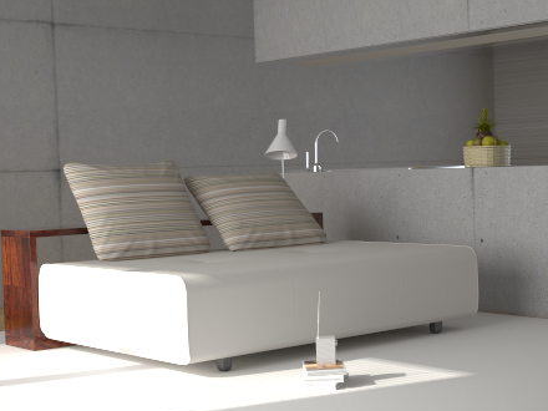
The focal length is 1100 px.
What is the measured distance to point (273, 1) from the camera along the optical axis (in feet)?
30.7

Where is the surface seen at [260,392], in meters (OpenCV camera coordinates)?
(-0.06, 0.87, 5.16)

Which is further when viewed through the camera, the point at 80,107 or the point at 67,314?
the point at 80,107

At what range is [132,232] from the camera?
268 inches

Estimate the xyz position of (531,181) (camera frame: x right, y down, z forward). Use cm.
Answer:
(171, -16, 719)

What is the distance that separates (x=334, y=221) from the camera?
8845 millimetres

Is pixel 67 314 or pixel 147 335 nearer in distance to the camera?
pixel 147 335

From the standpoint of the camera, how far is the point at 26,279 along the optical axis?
22.3 feet

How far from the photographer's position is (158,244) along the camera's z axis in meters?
6.88

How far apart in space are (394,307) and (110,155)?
13.6 feet

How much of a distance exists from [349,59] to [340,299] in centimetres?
370

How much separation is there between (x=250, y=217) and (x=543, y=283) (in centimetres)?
198

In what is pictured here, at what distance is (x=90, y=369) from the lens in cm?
604

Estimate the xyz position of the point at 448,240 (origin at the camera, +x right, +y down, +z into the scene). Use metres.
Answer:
(1.26, 0.26, 7.83)

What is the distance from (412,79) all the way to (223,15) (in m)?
2.51

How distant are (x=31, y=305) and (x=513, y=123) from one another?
7307mm

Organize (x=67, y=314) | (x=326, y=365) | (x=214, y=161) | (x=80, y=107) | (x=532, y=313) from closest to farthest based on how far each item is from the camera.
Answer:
(x=326, y=365) < (x=67, y=314) < (x=532, y=313) < (x=80, y=107) < (x=214, y=161)

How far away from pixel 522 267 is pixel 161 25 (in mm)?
4352

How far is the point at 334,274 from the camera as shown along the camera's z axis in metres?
6.08

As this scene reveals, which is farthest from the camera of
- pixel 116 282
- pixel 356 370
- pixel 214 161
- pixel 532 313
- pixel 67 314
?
pixel 214 161

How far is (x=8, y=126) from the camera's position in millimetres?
9221

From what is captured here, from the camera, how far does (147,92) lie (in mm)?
9983

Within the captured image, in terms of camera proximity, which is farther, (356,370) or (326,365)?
(356,370)
